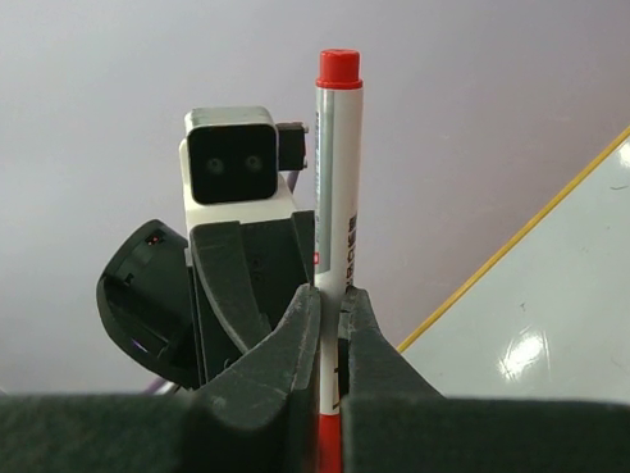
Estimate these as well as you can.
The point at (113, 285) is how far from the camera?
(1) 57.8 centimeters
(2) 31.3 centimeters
(2) 31.3 centimeters
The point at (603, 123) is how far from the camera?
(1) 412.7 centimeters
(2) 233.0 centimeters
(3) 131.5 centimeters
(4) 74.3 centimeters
(4) 74.3 centimeters
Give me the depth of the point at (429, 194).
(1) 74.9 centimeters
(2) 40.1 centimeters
(1) 74.9 centimeters
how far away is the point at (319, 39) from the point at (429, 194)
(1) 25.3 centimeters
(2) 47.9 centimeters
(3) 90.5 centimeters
(1) 25.3 centimeters
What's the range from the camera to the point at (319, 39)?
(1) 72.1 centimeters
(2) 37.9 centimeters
(1) 72.1 centimeters
